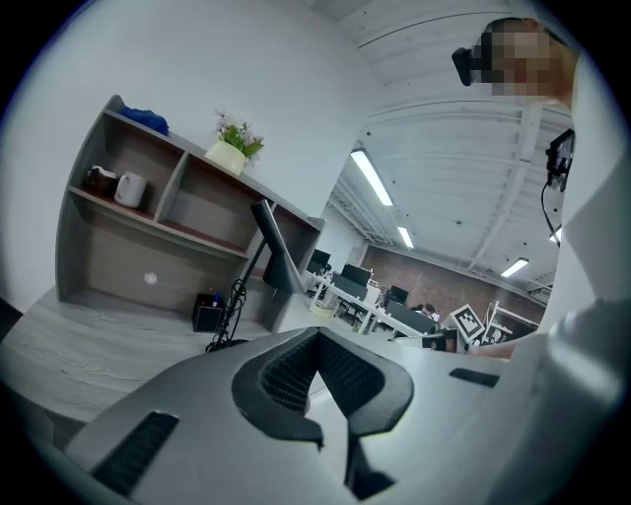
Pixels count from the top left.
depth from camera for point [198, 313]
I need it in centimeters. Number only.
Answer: 42
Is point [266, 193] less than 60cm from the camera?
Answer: yes
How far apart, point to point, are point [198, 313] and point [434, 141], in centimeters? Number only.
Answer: 250
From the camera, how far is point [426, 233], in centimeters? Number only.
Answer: 332
